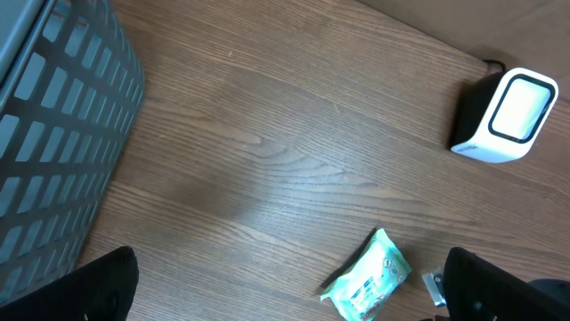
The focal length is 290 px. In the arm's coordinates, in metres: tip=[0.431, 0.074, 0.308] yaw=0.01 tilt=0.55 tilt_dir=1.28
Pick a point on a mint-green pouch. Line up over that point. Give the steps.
Mint-green pouch: pixel (359, 291)
Going straight down, the gripper lands at: (244, 200)
Gap right in the picture ~ 0.155 m
Gap up in the picture ~ -0.120 m
Picture right, in the arm's axes = (cos(yaw), sin(yaw)) = (cos(0.01), sin(0.01)) = (1.000, 0.010)
Picture up, in the arm's axes = (-sin(yaw), cos(yaw)) = (-0.010, 1.000)
Move = gap right * picture right + gap up * picture up = 0.155 * (1.000, 0.010) + (-0.120) * (-0.010, 1.000) = (0.156, -0.118) m
Target = tip + move = (0.431, 0.074) + (0.156, -0.118) = (0.587, -0.044) m
Distance to move = sqrt(0.156**2 + (-0.118)**2) = 0.196 m
Lined up to begin with (within 0.02 m)? 0.196 >= 0.02, so no
